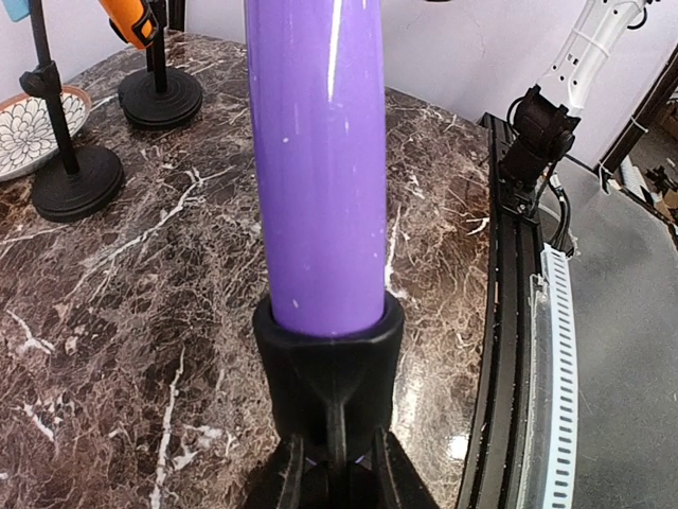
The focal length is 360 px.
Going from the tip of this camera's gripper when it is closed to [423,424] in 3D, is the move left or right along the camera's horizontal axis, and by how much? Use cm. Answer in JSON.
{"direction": "right", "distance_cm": 7.2}

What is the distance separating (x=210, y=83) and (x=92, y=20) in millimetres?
292

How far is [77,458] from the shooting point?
7.39 inches

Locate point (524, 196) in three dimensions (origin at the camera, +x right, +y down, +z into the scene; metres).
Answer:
(0.276, -0.084, 0.461)

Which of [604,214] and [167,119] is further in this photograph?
[604,214]

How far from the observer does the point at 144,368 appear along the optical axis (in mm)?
243

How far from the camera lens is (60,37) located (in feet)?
1.373

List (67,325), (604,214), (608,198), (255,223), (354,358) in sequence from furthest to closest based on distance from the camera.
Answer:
1. (608,198)
2. (604,214)
3. (255,223)
4. (67,325)
5. (354,358)

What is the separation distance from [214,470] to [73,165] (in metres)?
0.322

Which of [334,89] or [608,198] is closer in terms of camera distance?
[334,89]

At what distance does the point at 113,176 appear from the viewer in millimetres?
332

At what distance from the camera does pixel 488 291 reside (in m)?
0.360

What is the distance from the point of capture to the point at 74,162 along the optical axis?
0.308 m

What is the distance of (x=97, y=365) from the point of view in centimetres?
23.4

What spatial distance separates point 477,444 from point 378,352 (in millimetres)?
245

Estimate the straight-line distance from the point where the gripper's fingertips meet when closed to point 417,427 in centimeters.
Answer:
19.7

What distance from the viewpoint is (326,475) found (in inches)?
2.83

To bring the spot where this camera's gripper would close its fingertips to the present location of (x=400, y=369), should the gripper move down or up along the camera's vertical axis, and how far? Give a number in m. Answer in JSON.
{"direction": "down", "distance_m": 0.040}

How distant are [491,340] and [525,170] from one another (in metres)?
0.275

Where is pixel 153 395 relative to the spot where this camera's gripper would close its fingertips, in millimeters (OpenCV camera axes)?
(-133, 48, 141)

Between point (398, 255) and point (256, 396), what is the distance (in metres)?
0.197

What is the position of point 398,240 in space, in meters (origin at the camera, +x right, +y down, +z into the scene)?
(0.072, -0.017, 0.378)

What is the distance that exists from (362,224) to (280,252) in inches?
0.82

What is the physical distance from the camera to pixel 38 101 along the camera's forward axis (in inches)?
14.81

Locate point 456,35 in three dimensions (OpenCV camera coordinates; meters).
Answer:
(0.235, -0.410, 0.564)

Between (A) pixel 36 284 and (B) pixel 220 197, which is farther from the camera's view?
(B) pixel 220 197

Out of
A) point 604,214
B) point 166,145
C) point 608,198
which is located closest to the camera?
point 166,145
